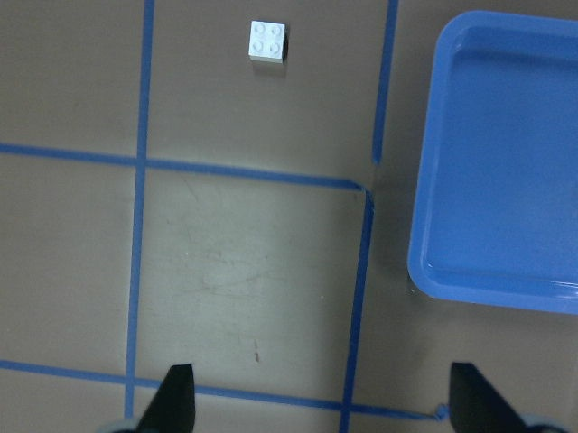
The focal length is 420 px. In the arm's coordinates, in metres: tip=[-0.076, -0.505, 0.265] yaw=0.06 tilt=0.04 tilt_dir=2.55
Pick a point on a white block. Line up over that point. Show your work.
White block: pixel (267, 35)
Going straight down, the gripper lands at: (314, 248)
Offset right in the image: about -0.042 m
Offset up in the image: about 0.213 m
Image right, in the arm's axes = (cos(yaw), sin(yaw)) = (cos(0.06), sin(0.06)) = (0.998, 0.060)
Image up, in the arm's axes = (-sin(yaw), cos(yaw)) = (-0.060, 0.998)
Move = offset right * image right + offset up * image up = -0.042 * (0.998, 0.060) + 0.213 * (-0.060, 0.998) = (-0.055, 0.210) m
Goal = tip + move = (-0.076, -0.505) + (-0.055, 0.210) = (-0.131, -0.295) m
Distance to move = sqrt((-0.055)^2 + 0.210^2) = 0.217 m
Already lined up (within 0.02 m)? 0.217 >= 0.02, so no
